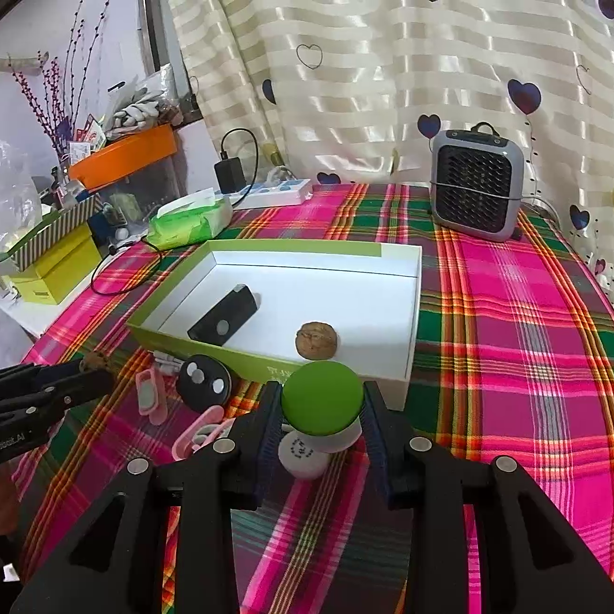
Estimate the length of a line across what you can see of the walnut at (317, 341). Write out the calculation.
Actual size ≈ 2.9 cm
Edge pixels: (295, 341), (337, 341)
Size in the image = 337 - 295 = 42 px
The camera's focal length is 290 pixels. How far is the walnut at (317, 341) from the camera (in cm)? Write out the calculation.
Depth = focal length * actual size / size in the image = 290 * 2.9 / 42 = 20.0 cm
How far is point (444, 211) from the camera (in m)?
0.329
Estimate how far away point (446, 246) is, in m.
0.315
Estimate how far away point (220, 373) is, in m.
0.193
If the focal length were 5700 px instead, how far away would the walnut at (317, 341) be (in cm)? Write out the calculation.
Depth = focal length * actual size / size in the image = 5700 * 2.9 / 42 = 393.6 cm
